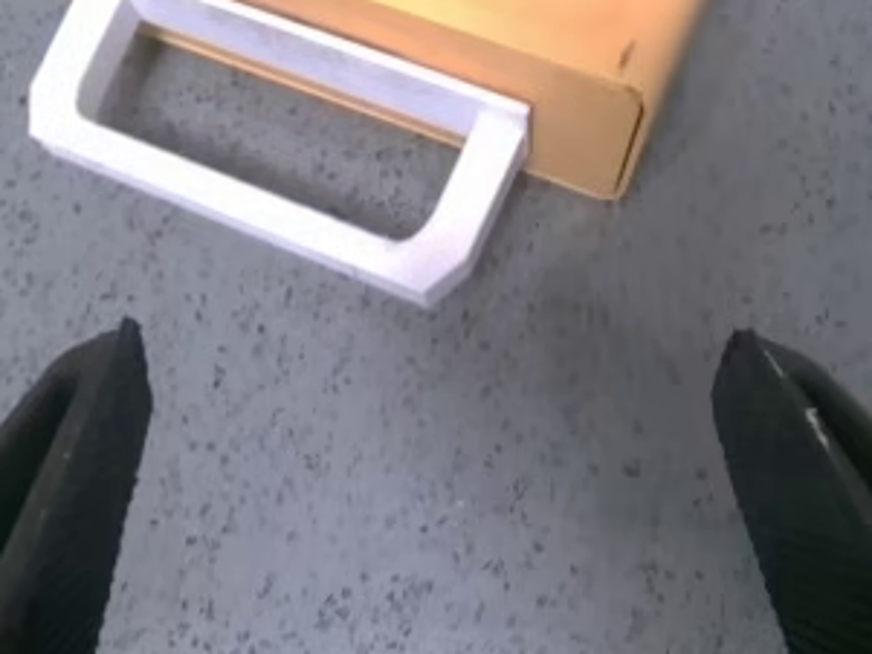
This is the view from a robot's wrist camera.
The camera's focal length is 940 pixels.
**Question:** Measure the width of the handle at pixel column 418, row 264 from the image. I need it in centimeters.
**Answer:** The real-world width of the handle at pixel column 418, row 264 is close to 5.8cm.

